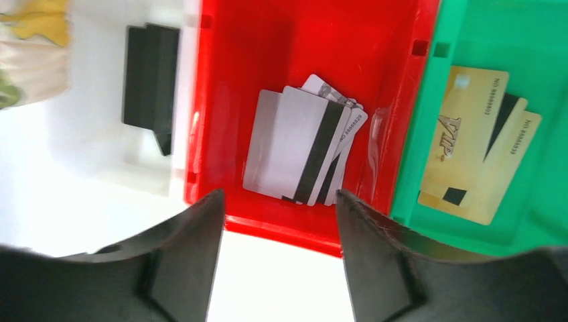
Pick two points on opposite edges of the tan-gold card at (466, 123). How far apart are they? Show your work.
Physical size ≈ 8.6 cm
Opposite edges: (450, 186), (481, 69)
Size in the image = √((481 − 450)² + (186 − 69)²) = 121 px
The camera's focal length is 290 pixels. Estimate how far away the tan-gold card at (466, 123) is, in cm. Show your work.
Distance from the camera = focal length × physical size ÷ size in the image = 290 × 8.6 ÷ 121 = 20.6 cm
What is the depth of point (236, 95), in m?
0.21
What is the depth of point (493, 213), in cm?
21.6
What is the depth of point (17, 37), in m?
0.12
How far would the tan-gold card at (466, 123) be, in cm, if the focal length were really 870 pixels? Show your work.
Distance from the camera = focal length × physical size ÷ size in the image = 870 × 8.6 ÷ 121 = 61.8 cm
